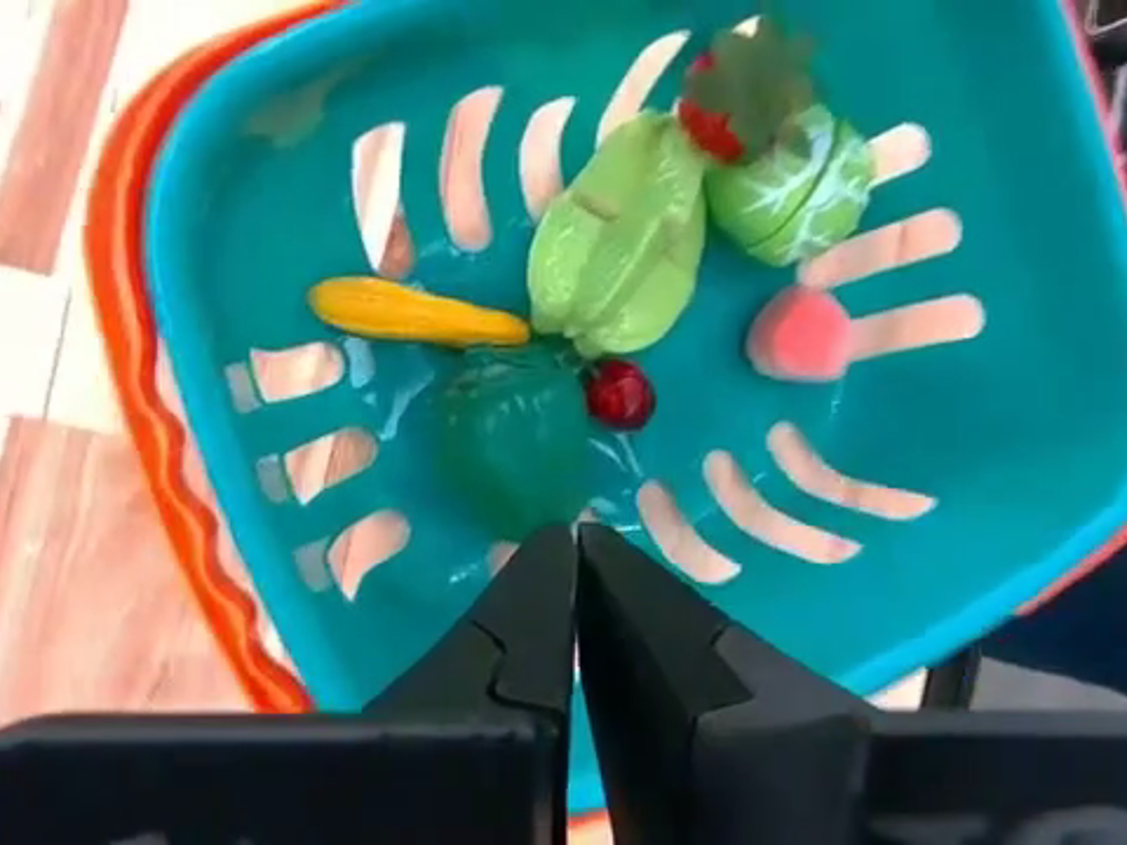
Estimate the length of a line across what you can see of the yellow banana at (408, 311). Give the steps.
Real size ≈ 6.4 cm
Edge pixels: (310, 301), (527, 324)
Size in the image = sqrt((527 - 310)^2 + (324 - 301)^2) = 218 px
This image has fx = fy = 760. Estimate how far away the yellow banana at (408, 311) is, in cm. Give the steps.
Depth = focal length * real size / size in the image = 760 * 6.4 / 218 = 22.3 cm
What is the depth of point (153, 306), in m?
0.14
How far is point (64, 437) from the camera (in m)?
0.22
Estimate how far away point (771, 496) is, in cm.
25.5
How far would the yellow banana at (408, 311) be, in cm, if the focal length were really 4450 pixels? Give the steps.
Depth = focal length * real size / size in the image = 4450 * 6.4 / 218 = 130.6 cm
